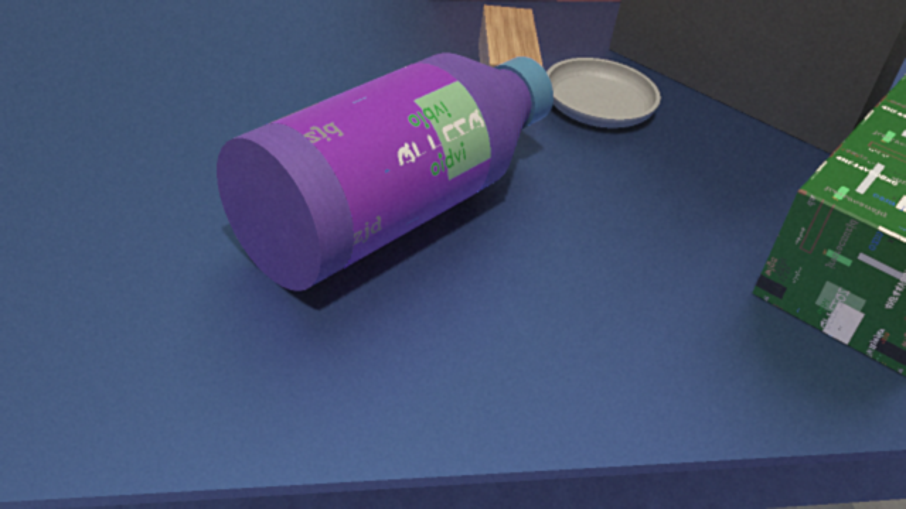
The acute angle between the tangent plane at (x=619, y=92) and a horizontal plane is 0°.
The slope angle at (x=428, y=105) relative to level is 23°.
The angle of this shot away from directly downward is 49°.
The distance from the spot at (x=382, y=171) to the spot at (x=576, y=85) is 19 cm.
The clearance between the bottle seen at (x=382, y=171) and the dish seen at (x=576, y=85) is 3 cm.
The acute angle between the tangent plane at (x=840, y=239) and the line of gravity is 0°.
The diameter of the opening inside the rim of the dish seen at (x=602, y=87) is 5 cm.
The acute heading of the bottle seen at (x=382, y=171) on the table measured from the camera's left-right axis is 47°.
